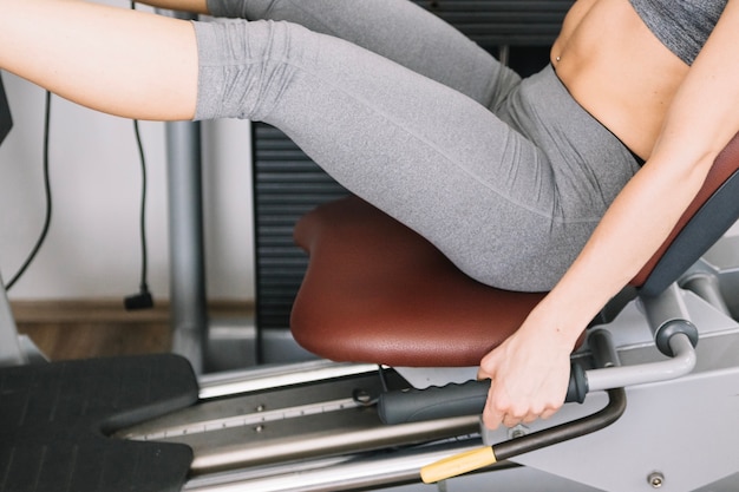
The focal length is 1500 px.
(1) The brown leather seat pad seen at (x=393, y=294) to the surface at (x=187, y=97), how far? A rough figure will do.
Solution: 1 ft
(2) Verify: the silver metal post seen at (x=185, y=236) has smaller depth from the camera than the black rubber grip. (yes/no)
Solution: no
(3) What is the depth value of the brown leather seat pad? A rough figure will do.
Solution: 5 ft
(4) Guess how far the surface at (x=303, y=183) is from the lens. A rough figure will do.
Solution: 7 ft
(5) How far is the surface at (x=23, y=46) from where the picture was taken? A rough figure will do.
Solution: 5 ft
